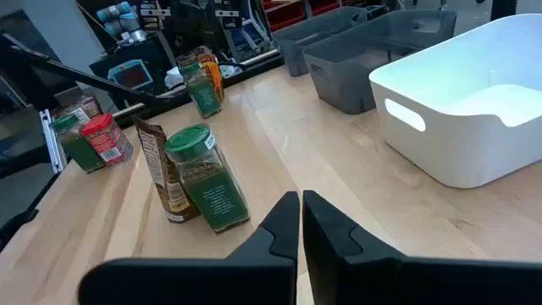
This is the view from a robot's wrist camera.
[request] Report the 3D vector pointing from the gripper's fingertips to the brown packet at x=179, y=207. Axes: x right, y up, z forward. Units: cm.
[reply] (-11.5, -4.2, 20.0)
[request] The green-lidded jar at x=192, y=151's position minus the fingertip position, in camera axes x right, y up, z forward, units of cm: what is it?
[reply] (-7.9, 2.1, 12.6)
